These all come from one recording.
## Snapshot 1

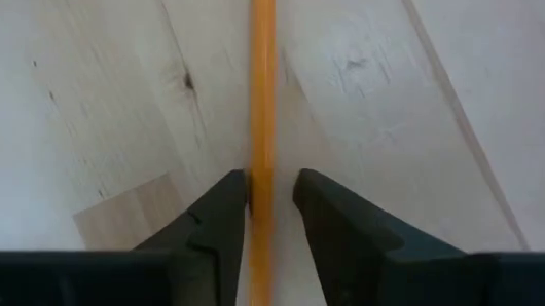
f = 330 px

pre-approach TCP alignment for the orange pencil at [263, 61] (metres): left 0.005; up 0.040
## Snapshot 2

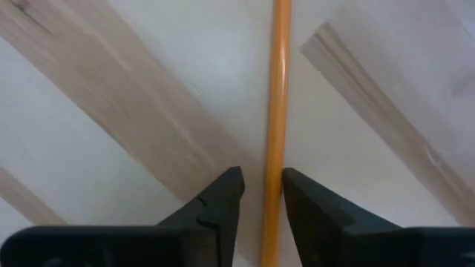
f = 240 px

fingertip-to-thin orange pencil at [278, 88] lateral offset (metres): right 0.007
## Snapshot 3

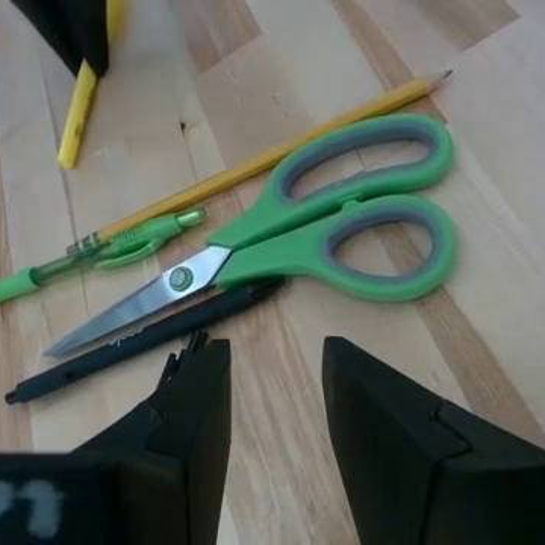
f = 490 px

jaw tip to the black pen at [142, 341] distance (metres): 0.109
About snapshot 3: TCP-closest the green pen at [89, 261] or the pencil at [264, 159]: pencil
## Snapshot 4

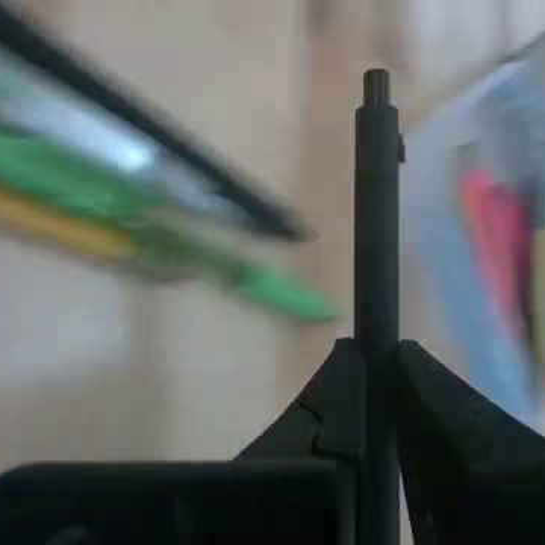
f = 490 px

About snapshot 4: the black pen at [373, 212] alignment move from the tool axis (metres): left 0.000; up 0.030
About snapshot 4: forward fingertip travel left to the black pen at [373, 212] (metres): 0.011
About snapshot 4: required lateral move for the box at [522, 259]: right
